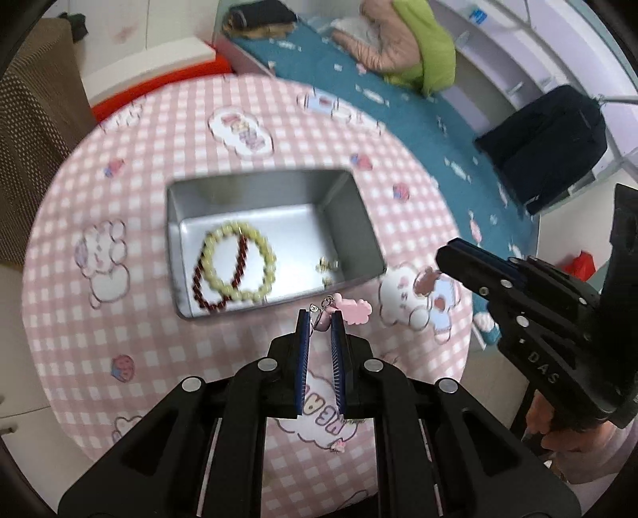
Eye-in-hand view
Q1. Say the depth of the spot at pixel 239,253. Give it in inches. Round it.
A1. 8in

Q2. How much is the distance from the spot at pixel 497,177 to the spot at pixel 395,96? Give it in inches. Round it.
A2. 30in

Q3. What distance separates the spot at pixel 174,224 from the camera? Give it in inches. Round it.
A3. 6in

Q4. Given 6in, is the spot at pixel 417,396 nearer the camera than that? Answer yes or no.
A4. yes

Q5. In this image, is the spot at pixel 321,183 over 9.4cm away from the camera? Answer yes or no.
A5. yes

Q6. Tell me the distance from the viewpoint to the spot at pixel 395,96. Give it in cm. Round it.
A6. 97cm

